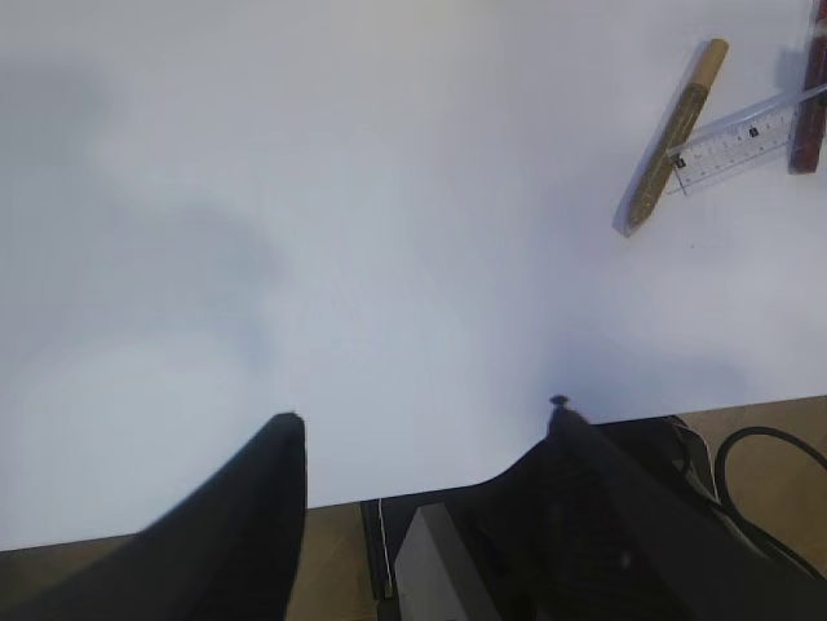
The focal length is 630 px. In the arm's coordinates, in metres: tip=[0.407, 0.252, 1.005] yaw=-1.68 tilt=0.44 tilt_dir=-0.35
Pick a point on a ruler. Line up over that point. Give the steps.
Ruler: at (753, 136)
Where the gripper would land: (369, 369)
Offset right in the picture ≈ 0.232 m
Offset up in the picture ≈ 0.143 m
Picture right, in the arm's axes = (cos(yaw), sin(yaw)) = (cos(-1.68), sin(-1.68)) = (-0.109, -0.994)
Picture up, in the arm's axes = (-sin(yaw), cos(yaw)) = (0.994, -0.109)
Move = offset right · picture right + offset up · picture up = 0.232 · (-0.109, -0.994) + 0.143 · (0.994, -0.109) = (0.117, -0.246) m
New position = tip + move = (0.407, 0.252) + (0.117, -0.246) = (0.524, 0.006) m
Length of the move = √(0.117² + (-0.246)²) = 0.272 m
Lined up before the move (within 0.02 m)? 0.272 ≥ 0.02, so no
